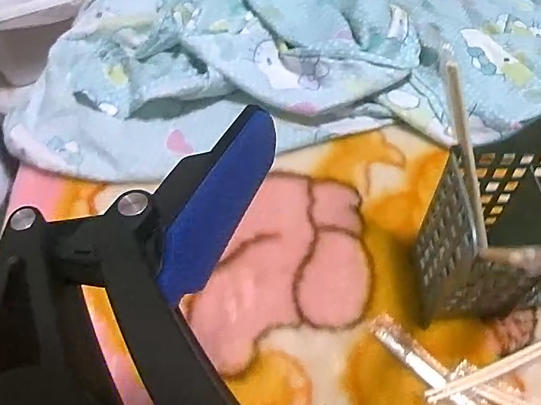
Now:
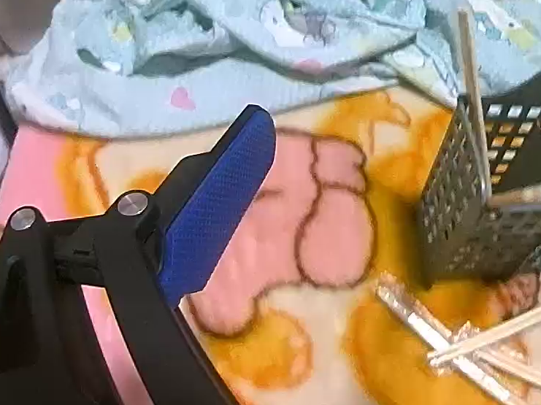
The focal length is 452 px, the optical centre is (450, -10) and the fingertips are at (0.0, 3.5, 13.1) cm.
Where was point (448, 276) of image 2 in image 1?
[445, 316]
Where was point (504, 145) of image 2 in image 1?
[498, 189]
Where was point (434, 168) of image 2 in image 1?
[430, 210]
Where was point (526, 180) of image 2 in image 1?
[521, 221]
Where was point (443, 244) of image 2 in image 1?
[439, 286]
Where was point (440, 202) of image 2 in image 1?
[435, 244]
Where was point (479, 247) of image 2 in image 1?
[475, 289]
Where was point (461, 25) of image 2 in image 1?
[451, 80]
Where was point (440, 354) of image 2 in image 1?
[437, 392]
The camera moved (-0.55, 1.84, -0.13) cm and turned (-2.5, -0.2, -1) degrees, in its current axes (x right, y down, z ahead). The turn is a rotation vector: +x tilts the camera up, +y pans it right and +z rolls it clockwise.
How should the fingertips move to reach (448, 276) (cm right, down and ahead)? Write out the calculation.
Match in image 1: (445, 316)
Lens distortion: too large to triangulate
Estimated depth ≈ 26.1 cm
Right of the camera ≈ -0.2 cm
Down from the camera ≈ 19.3 cm
From the fingertips = (right, down, depth) − fingertips = (-0.2, 19.3, 26.1) − (0.0, 3.5, 13.1) = (-0.2, 15.8, 13.0) cm
Between the fingers? no
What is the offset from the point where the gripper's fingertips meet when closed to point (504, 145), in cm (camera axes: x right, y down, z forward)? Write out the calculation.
Match in image 1: (498, 189)
Lens distortion: too large to triangulate
Estimated depth ≈ 29.2 cm
Right of the camera ≈ 3.7 cm
Down from the camera ≈ 10.5 cm
From the fingertips = (right, down, depth) − fingertips = (3.7, 10.5, 29.2) − (0.0, 3.5, 13.1) = (3.7, 7.0, 16.1) cm
Between the fingers? no
